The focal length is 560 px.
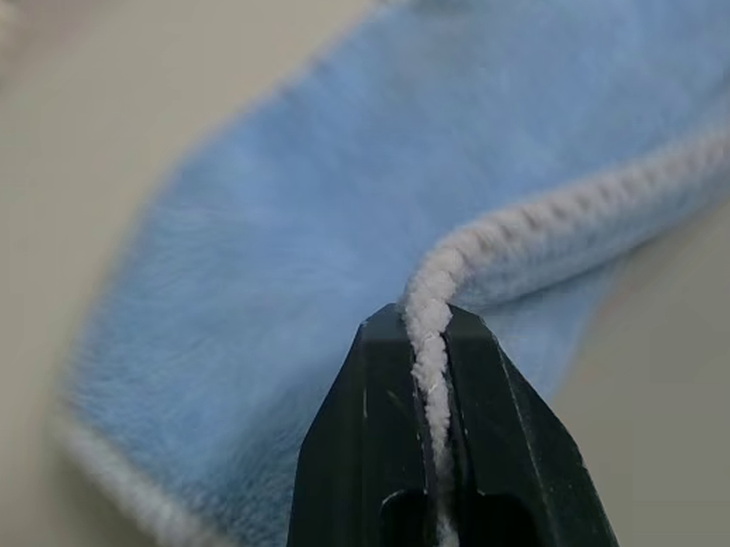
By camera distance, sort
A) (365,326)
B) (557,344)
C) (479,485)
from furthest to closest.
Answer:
(557,344)
(365,326)
(479,485)

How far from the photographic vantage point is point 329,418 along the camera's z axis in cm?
6.7

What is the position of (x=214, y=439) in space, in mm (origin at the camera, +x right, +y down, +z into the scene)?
(-27, 30, 101)

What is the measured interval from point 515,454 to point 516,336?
1.93 inches

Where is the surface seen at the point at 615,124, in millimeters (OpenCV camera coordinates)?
(61, -37, 136)

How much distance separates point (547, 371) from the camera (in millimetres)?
112

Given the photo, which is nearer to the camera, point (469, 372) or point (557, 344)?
point (469, 372)

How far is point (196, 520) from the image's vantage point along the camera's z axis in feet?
0.301

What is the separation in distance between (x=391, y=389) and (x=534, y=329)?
53 millimetres

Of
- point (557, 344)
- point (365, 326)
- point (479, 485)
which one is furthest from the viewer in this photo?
point (557, 344)

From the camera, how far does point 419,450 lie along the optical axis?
62mm

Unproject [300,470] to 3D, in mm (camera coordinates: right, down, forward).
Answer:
(-7, 22, 63)

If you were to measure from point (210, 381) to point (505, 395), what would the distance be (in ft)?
0.215

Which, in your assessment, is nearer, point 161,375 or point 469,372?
point 469,372

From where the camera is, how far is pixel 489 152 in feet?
0.461

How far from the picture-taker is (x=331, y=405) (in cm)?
6.8

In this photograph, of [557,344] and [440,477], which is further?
[557,344]

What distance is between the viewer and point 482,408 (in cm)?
6.6

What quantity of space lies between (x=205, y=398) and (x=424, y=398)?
5.6 centimetres

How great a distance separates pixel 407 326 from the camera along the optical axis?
0.079m

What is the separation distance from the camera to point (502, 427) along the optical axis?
0.064 m
